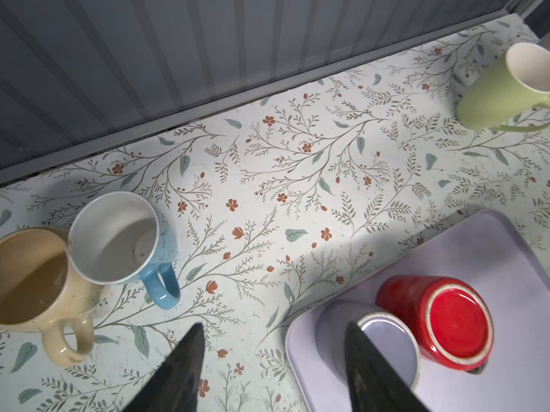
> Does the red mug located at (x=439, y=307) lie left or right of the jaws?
right
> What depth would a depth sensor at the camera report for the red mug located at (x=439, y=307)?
24.3 centimetres
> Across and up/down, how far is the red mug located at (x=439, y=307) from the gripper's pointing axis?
right by 17.2 centimetres; down by 11.3 centimetres
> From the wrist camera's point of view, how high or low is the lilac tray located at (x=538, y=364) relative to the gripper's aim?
down by 23.3 centimetres
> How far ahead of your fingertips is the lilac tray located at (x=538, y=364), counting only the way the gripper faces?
12.3 centimetres
